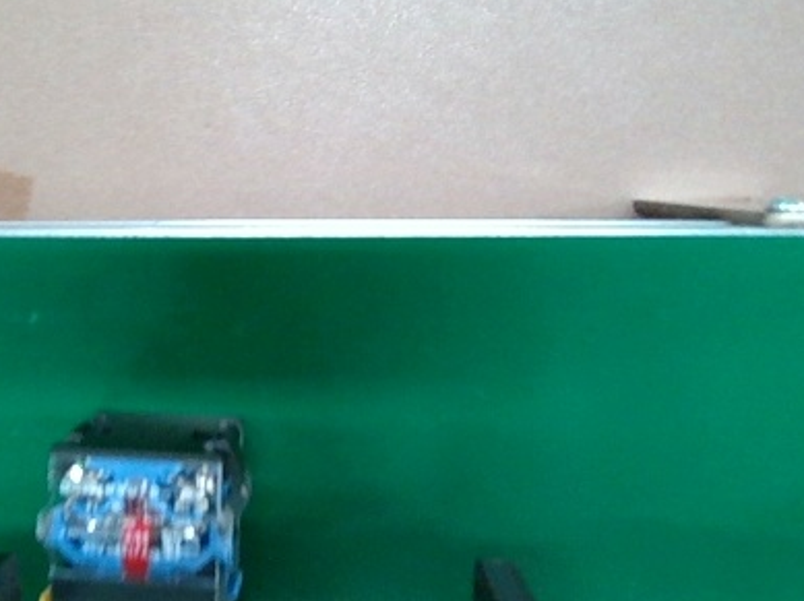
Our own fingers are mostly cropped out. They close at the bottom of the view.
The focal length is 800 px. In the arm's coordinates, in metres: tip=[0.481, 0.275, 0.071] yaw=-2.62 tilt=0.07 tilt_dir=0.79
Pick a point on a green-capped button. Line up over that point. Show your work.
Green-capped button: pixel (143, 533)
Spot straight below the gripper: (254, 581)
Error right in the image ~ -0.016 m
Error up in the image ~ 0.020 m
Image right, in the arm's axes = (cos(yaw), sin(yaw)) = (cos(-2.62), sin(-2.62)) = (-0.867, -0.498)
Image up, in the arm's axes = (-sin(yaw), cos(yaw)) = (0.498, -0.867)
Move = error right * image right + error up * image up = -0.016 * (-0.867, -0.498) + 0.020 * (0.498, -0.867) = (0.024, -0.009) m
Goal = tip + move = (0.481, 0.275) + (0.024, -0.009) = (0.505, 0.266) m
Length of the move = sqrt(0.024**2 + (-0.009)**2) = 0.026 m
Lined up to begin with (within 0.02 m)? 0.026 >= 0.02, so no
